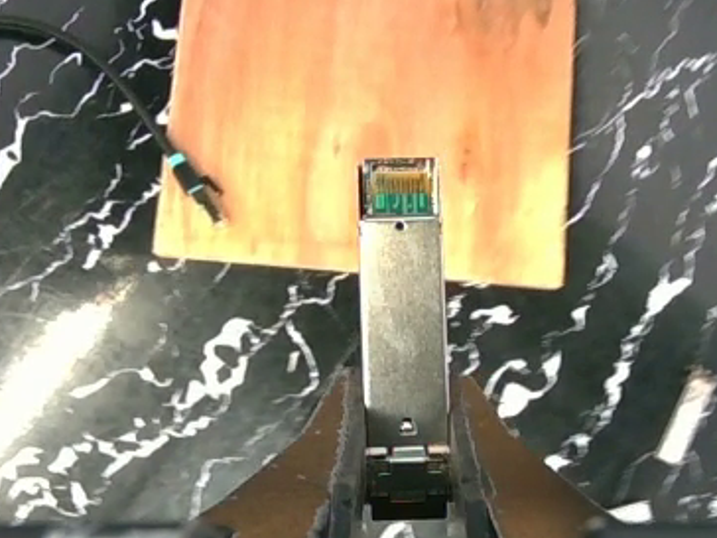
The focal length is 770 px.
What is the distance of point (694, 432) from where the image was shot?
1.401 ft

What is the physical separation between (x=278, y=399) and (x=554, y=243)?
175mm

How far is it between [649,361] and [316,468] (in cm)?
37.8

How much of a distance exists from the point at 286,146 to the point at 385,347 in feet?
1.037

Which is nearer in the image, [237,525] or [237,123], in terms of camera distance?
[237,525]

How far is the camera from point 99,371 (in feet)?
1.380

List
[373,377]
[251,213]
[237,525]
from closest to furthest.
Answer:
1. [237,525]
2. [373,377]
3. [251,213]

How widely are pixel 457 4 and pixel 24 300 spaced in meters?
0.289

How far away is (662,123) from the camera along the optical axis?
452 millimetres

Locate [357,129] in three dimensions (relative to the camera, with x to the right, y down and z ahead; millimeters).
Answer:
(0, -77, 430)

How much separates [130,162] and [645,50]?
1.009 feet

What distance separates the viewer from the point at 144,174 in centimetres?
43.5

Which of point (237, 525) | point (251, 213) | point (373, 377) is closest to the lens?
point (237, 525)

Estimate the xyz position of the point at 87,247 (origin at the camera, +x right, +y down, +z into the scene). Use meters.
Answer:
(-0.146, -0.011, 0.429)

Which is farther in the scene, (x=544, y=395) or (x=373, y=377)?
(x=544, y=395)

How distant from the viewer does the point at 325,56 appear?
1.424 ft

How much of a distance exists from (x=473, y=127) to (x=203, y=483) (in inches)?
9.62

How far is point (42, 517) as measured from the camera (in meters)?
0.410

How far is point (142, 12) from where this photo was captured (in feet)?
1.466

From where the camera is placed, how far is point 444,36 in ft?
1.440

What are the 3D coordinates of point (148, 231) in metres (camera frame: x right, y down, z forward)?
(-0.114, -0.020, 0.431)

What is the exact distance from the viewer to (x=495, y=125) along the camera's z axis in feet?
1.423
